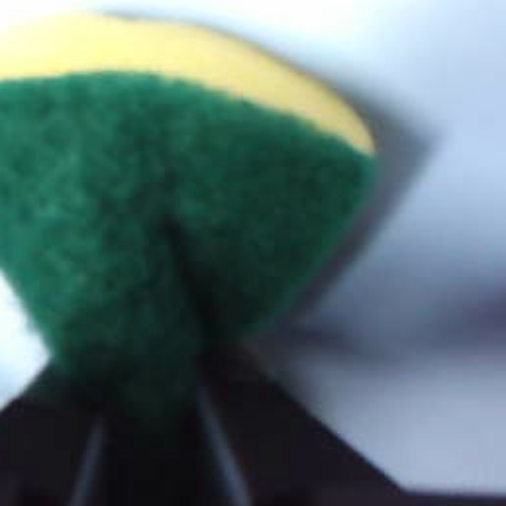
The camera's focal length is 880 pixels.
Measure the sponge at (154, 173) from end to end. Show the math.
Actual size ≈ 5.4 cm
Edges: (36, 22), (269, 320)
Size in the image = √((269 − 36)² + (320 − 22)²) = 378 px
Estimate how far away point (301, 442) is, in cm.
8.9
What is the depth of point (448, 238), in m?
0.13
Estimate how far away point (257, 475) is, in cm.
8.2
